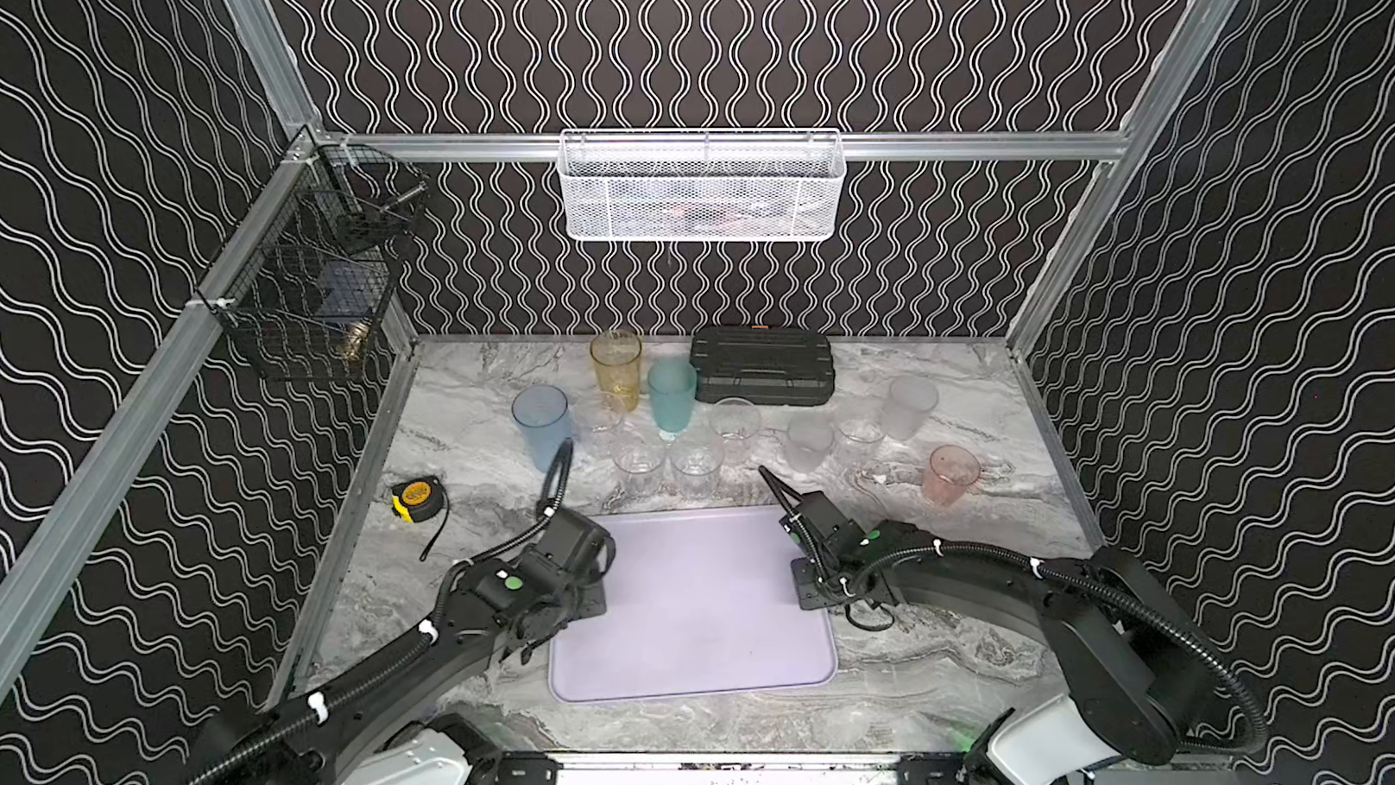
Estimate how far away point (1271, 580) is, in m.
0.71
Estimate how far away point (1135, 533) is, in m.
0.93
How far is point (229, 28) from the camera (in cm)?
79.5
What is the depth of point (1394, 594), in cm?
58.4
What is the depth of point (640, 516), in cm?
98.4
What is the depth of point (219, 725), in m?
0.42
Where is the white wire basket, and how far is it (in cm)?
(680, 186), 61.5 cm
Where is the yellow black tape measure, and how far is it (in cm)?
(415, 498), 97.5 cm
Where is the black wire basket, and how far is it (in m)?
(306, 282), 0.952 m
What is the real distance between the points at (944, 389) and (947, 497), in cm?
24.3
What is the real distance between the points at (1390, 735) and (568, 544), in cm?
78.2
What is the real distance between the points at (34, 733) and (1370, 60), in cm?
134.6
